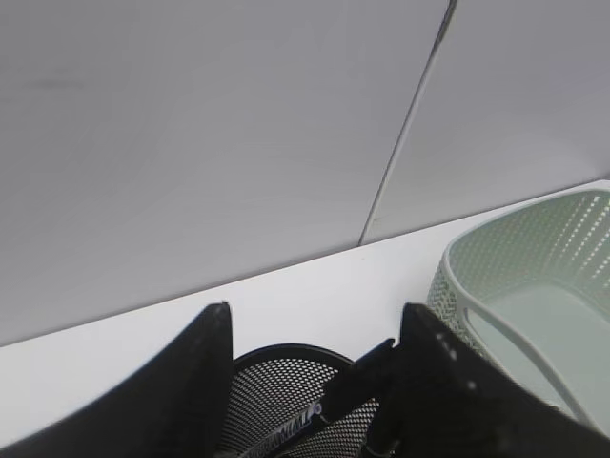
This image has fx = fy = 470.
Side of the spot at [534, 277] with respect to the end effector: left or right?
Right

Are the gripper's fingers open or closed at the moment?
The gripper is open, with a clear gap between its two dark fingers.

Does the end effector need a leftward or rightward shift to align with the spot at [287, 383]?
Left

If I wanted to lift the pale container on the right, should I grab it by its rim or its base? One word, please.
Rim

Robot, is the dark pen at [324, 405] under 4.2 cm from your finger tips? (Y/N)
N

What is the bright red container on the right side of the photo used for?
The container on the right is actually pale green, not red, and its use isn't clear from the photo.

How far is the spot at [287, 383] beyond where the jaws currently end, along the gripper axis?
5.8 cm

